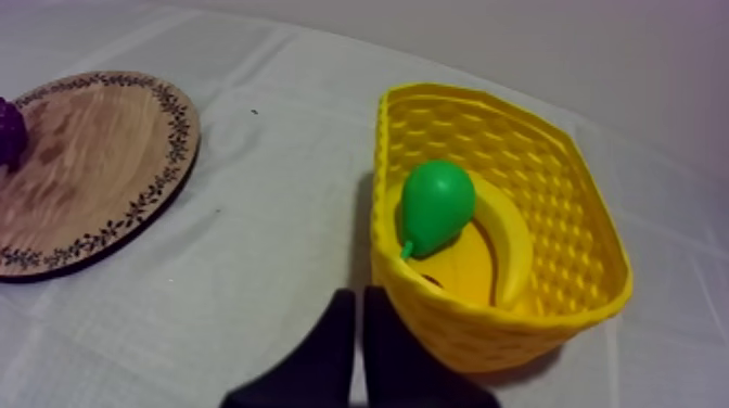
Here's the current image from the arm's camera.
Measure how far the banana at x=511, y=244 and the yellow basket at x=478, y=327 are from each other. Measure in inches. A rough figure will do. 6
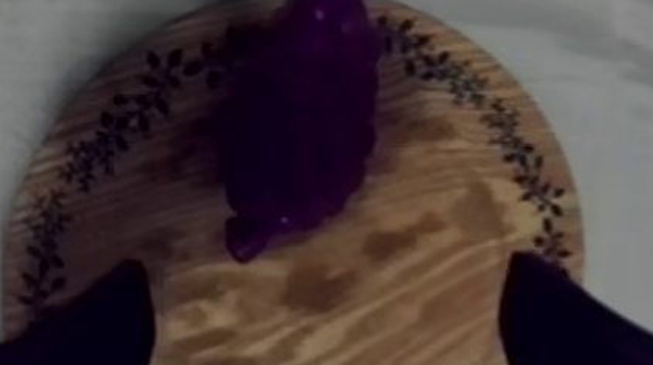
Measure how far the board at x=432, y=235 and the grapes at x=302, y=127 are from each other. Measure in inches. A rough figure will do. 4
